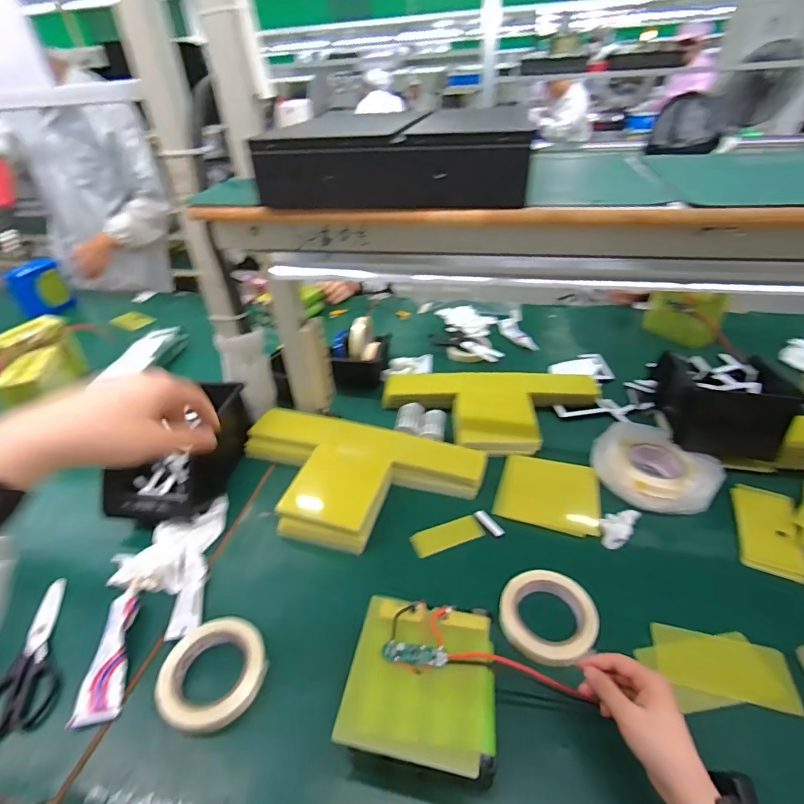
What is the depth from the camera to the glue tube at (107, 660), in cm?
54.4
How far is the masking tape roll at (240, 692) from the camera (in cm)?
51.5
